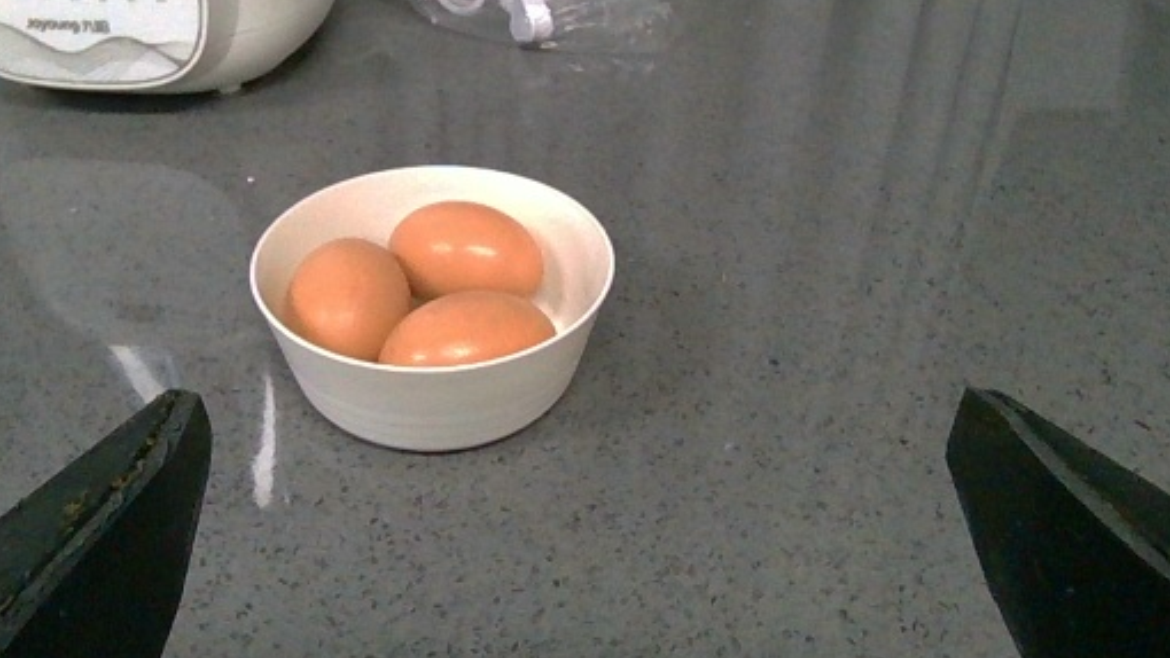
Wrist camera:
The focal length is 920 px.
Prompt: Which one could be packed into the other's tight-fitting case, the egg near column 464, row 326 or the white bowl near column 473, row 404?
1: the egg
2: the white bowl
Response: 1: the egg

Prompt: If a lidar swept both from the same distance, which of the egg near column 464, row 326 or the white bowl near column 473, row 404 would it hit with fewer beams?
1: the egg
2: the white bowl
Response: 1: the egg

